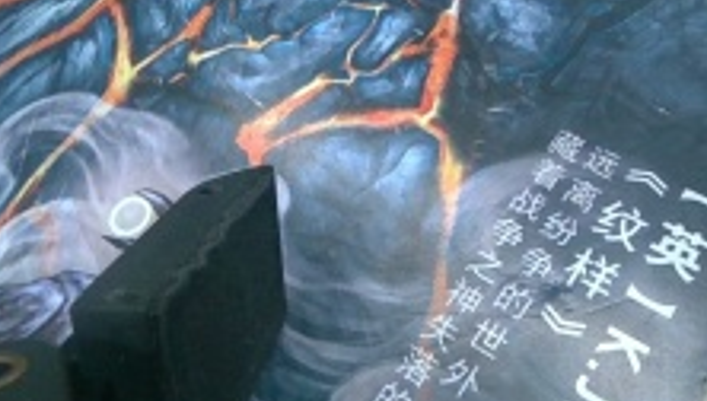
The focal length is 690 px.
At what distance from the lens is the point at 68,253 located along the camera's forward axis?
120 mm

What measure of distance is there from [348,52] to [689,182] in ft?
0.205

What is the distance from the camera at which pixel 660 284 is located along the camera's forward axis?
3.65 inches

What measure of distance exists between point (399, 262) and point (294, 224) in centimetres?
1.9

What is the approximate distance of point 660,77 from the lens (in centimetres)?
10.7

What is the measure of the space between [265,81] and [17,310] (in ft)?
0.174

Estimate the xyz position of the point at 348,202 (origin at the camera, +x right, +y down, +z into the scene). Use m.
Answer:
(0.000, 0.000, 0.112)

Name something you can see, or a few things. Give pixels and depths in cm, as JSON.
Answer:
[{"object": "magazine", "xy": [434, 74], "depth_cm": 11.8}]

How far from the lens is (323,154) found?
0.117 meters

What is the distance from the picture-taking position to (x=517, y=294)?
0.098 m

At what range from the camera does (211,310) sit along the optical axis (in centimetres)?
7.4

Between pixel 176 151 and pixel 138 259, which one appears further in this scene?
pixel 176 151

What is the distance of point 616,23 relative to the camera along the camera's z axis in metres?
0.114

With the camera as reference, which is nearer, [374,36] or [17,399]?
[17,399]

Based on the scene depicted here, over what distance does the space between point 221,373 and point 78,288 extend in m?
0.050

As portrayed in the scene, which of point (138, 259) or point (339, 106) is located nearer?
point (138, 259)

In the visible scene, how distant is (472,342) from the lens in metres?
0.097

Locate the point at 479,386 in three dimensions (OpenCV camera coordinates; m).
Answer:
(0.017, 0.025, 0.094)
